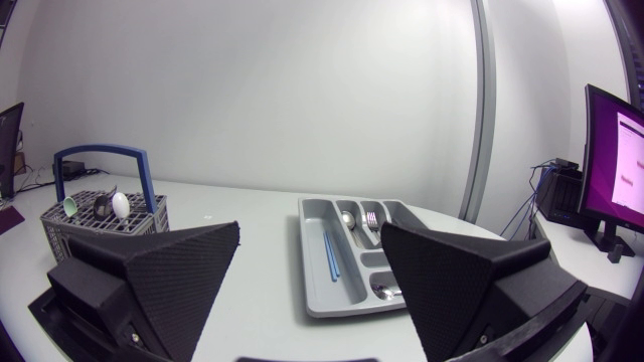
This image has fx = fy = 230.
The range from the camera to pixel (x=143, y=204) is 28 centimetres.
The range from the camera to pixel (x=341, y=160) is 80 centimetres.
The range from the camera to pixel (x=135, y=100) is 71 centimetres.
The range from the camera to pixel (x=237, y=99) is 74 centimetres.
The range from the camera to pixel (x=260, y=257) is 40 centimetres.
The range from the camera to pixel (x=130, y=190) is 63 centimetres.
